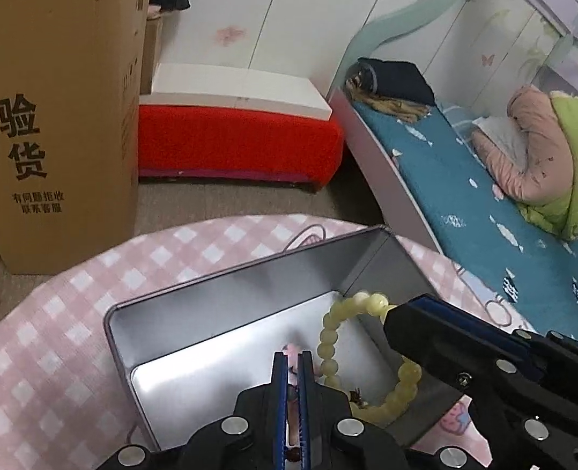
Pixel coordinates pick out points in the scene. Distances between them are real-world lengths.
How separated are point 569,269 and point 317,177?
3.774 feet

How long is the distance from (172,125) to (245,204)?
42.5 centimetres

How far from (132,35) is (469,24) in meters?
1.443

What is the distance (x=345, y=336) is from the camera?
0.198m

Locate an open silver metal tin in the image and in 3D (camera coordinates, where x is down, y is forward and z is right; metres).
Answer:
(208, 343), at (0.058, 0.170, -0.044)

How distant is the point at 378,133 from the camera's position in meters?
1.108

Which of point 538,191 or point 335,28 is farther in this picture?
point 335,28

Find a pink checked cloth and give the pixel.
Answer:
(26, 402)

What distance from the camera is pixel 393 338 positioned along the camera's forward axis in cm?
11.1

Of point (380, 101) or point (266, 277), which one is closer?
point (266, 277)

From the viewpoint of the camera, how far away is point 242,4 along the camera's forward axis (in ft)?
3.390

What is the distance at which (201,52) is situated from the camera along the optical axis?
1.157 m

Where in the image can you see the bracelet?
(331, 332)

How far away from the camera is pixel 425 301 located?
4.66 inches

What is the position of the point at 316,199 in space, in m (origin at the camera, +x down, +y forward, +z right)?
(-0.151, 1.417, 0.117)

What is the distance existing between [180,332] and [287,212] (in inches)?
46.11

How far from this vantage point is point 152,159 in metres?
1.072

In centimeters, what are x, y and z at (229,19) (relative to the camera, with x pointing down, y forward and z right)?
(-84.2, 107.2, -22.9)

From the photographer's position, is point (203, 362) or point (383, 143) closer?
point (203, 362)

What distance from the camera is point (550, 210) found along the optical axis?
1.054 metres
